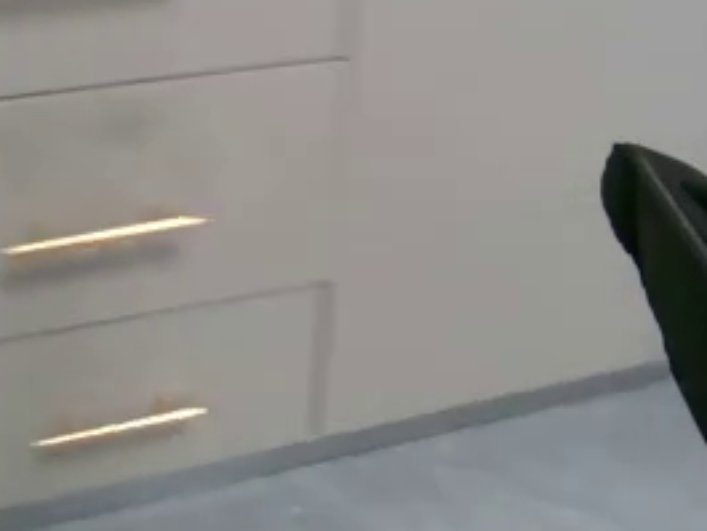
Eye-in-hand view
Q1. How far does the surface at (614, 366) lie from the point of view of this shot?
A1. It's 114.3 centimetres away.

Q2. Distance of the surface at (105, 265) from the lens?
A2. Looks like 72.0 centimetres.

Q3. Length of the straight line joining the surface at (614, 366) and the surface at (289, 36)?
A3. Estimated: 67.8 centimetres.

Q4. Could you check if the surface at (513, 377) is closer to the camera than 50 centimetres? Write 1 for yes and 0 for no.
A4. 0

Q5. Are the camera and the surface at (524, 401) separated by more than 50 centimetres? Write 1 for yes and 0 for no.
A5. 1

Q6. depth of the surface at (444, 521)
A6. The surface at (444, 521) sits about 92.3 centimetres away.

